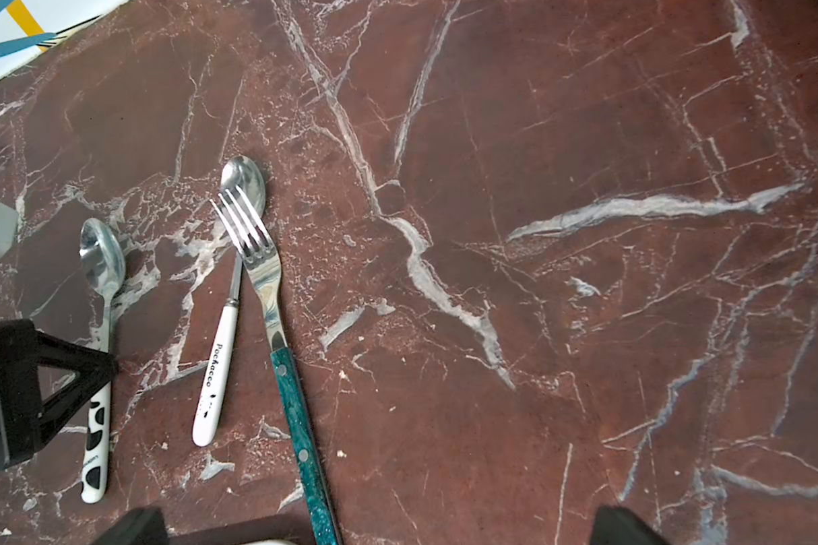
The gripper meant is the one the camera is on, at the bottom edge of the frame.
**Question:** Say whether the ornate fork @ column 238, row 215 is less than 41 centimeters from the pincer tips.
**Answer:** yep

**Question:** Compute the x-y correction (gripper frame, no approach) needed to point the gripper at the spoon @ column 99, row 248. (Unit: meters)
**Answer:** left by 0.201 meters and down by 0.045 meters

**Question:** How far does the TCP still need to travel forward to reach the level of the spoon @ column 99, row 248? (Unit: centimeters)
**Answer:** 23.6 centimeters

